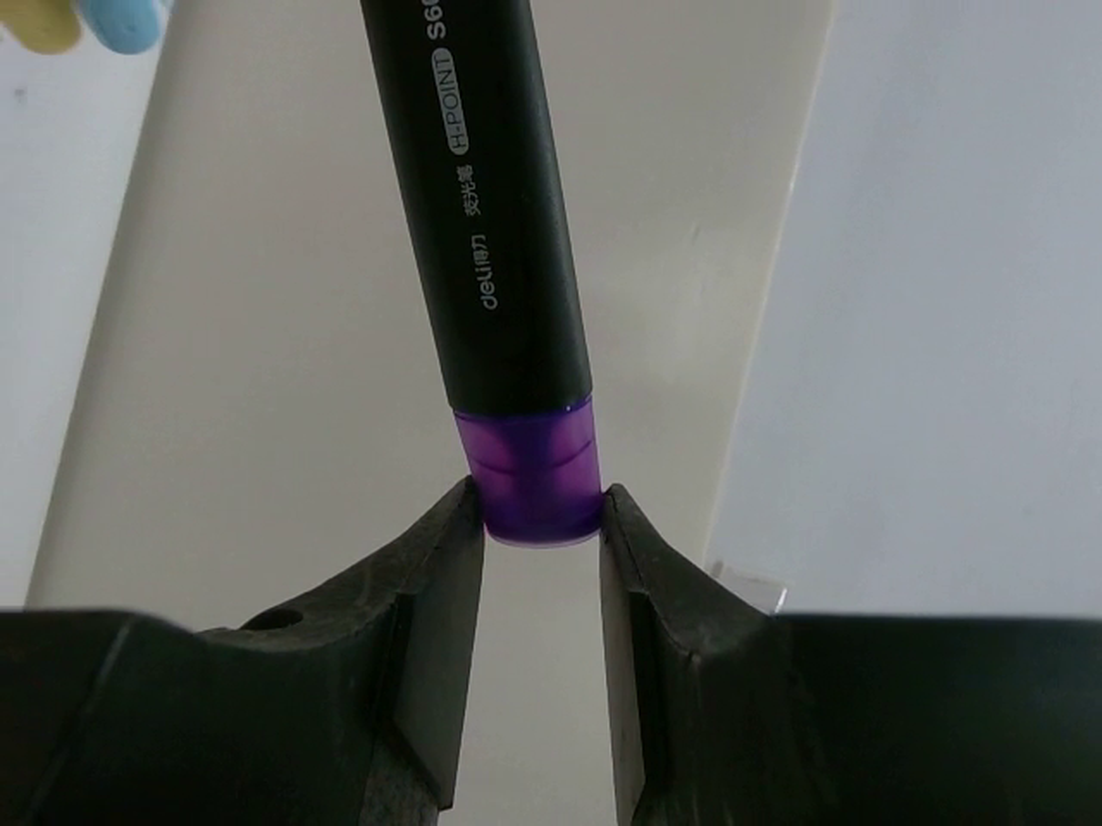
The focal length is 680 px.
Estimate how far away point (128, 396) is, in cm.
50.7
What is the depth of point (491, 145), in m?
0.103
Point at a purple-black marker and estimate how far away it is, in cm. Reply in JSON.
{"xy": [457, 64], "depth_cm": 9.7}
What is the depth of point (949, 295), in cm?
62.8
